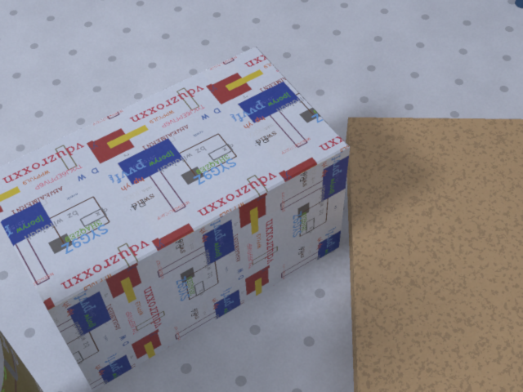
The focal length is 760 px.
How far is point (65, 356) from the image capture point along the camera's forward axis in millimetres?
336

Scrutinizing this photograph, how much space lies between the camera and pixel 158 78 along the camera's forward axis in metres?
0.432

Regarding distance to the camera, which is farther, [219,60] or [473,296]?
[219,60]

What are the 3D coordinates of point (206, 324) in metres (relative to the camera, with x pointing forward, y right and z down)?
(0.341, -0.025, 0.058)

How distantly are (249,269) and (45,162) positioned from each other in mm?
96

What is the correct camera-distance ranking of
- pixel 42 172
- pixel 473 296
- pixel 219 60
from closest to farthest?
1. pixel 42 172
2. pixel 473 296
3. pixel 219 60

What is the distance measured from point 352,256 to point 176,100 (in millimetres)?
105

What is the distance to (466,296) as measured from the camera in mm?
324

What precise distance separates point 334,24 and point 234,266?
0.649 ft

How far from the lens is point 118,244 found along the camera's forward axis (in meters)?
0.277

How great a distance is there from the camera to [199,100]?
31.7 cm

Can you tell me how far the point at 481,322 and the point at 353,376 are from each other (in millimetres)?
59

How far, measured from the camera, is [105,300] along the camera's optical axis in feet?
0.916

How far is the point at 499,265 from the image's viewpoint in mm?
332

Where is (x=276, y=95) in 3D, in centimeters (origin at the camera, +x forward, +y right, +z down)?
(31.8, 0.6, -4.2)

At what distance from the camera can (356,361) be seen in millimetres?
311

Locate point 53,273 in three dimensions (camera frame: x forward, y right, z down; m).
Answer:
(0.271, -0.074, 0.028)

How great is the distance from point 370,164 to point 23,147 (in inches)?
7.25

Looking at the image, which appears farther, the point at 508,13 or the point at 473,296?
the point at 508,13

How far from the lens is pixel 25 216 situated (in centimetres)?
28.6

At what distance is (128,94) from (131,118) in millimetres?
118

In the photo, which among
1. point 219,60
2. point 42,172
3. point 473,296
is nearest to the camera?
point 42,172
